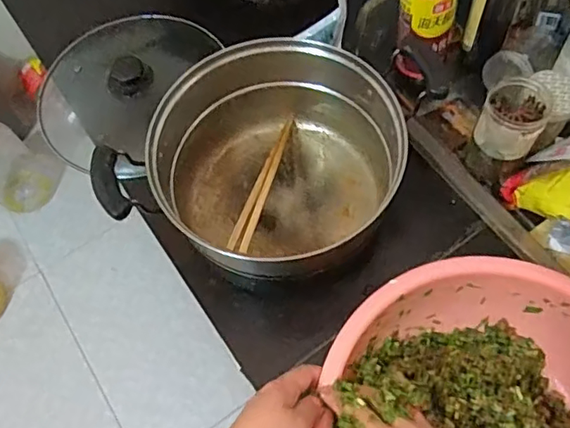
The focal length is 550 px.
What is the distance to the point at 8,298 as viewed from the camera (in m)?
1.430

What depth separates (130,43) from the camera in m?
0.816

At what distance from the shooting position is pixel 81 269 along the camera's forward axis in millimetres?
1483

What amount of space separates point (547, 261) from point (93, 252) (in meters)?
1.232

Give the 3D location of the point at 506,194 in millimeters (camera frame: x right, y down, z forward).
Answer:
(249, -22, 621)

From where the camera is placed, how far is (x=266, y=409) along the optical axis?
41.0 centimetres

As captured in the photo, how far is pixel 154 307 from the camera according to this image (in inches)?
55.08

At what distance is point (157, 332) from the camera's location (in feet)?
4.488

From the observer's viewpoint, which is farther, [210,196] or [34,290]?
[34,290]

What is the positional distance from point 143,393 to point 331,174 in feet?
3.006

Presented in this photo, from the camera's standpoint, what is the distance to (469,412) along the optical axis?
1.607 feet

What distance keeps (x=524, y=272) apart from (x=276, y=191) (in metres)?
0.291

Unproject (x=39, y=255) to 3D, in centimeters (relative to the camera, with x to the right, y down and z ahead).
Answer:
(-66.2, 11.3, 148.7)

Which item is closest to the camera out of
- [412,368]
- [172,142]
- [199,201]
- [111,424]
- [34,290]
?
[412,368]

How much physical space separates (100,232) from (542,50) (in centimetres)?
120.4

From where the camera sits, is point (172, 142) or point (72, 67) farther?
point (72, 67)

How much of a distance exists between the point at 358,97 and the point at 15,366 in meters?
1.191

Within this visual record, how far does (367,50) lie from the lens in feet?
2.427

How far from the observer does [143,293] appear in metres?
1.432

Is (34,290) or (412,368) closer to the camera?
(412,368)

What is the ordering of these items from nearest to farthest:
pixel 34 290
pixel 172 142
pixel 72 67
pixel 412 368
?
pixel 412 368
pixel 172 142
pixel 72 67
pixel 34 290

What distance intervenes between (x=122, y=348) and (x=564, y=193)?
3.670 ft

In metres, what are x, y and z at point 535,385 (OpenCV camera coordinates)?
(0.244, 0.167, 0.538)
